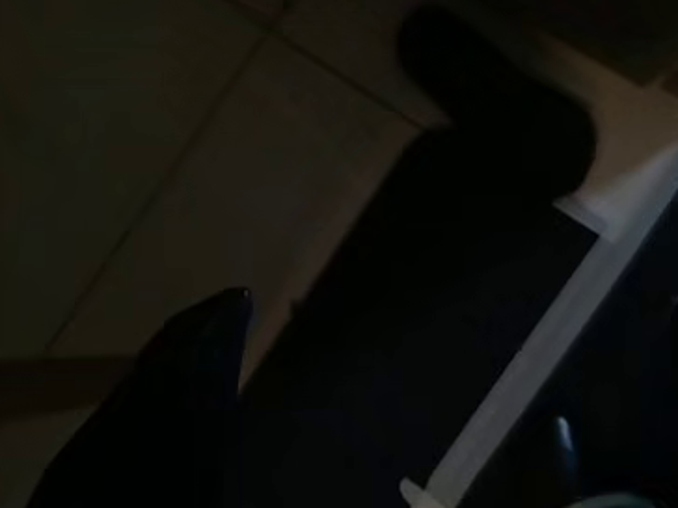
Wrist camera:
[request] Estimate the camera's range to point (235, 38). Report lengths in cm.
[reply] 72.0cm
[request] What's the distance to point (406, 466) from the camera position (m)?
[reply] 0.657m
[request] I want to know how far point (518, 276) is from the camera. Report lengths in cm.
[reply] 64.7cm
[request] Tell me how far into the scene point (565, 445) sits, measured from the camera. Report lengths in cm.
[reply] 62.9cm
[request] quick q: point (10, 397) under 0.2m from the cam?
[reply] No
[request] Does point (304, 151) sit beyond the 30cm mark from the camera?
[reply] Yes
